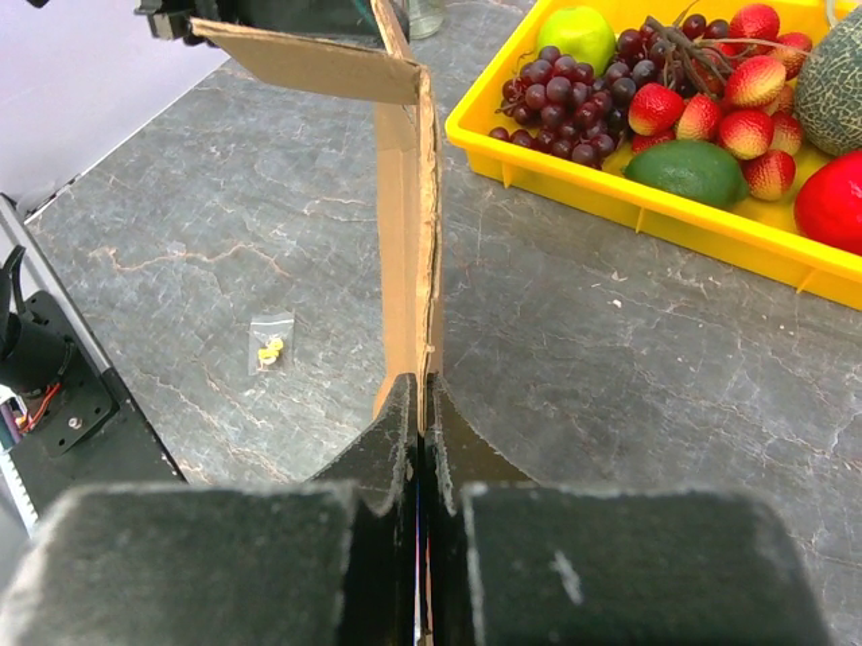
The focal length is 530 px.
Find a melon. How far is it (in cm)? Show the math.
Position in the image: (830, 77)
Edges: (828, 34), (828, 152)
Span in pixels = 152 − 34 = 118 px
Real span ≈ 8.3 cm
Depth = focal length × real span ÷ span in pixels = 530 × 8.3 ÷ 118 = 37.3 cm
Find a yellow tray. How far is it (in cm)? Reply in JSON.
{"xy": [752, 236], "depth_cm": 35.7}
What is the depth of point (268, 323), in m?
0.485
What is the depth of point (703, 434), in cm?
36.6
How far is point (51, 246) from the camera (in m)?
0.607
